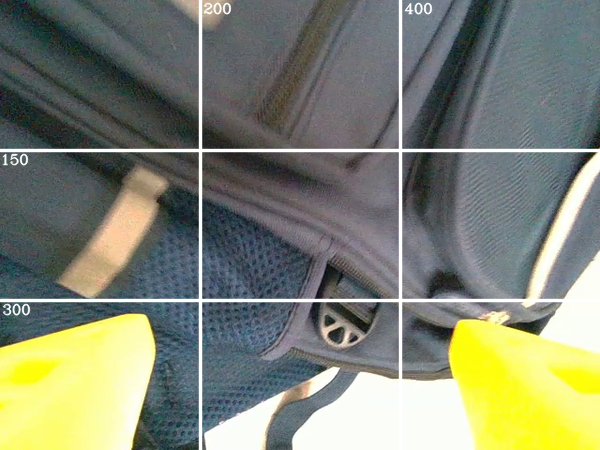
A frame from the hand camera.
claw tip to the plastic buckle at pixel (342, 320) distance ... 2.9 inches
